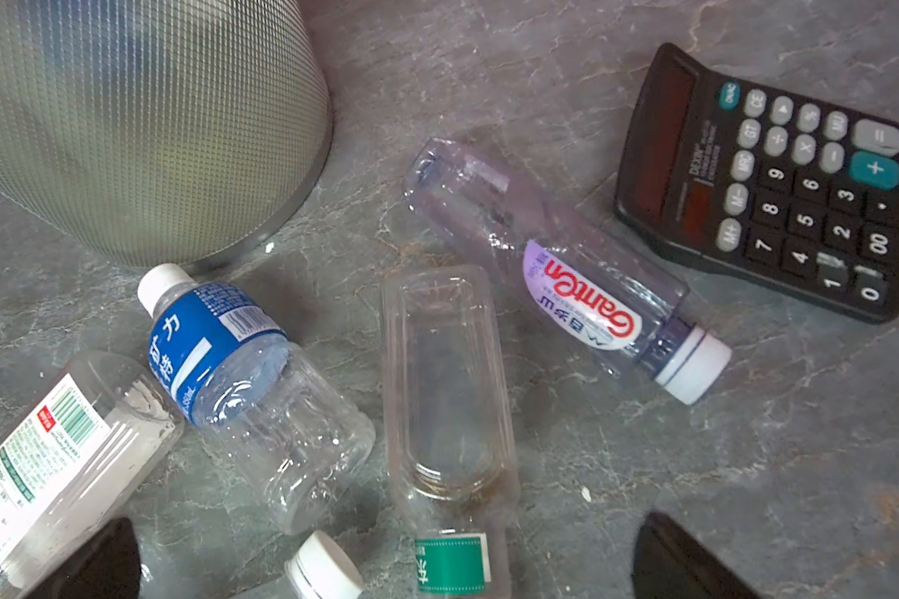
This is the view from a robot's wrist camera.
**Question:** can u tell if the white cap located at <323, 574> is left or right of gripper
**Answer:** left

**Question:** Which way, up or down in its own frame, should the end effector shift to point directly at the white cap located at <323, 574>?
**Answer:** down

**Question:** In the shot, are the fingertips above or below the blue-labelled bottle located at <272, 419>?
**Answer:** Below.

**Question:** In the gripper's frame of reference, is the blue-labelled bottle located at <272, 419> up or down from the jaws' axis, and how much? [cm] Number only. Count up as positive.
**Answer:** -9.4

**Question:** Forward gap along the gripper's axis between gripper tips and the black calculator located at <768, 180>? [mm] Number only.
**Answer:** 204

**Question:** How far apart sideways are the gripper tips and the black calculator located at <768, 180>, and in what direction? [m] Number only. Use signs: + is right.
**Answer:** 0.214

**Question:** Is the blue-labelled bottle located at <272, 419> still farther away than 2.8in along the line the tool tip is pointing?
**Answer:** Yes.

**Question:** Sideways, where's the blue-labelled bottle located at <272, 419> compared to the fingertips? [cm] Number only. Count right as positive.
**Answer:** -4.9

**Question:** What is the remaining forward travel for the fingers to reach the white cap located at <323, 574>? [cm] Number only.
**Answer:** 8.2

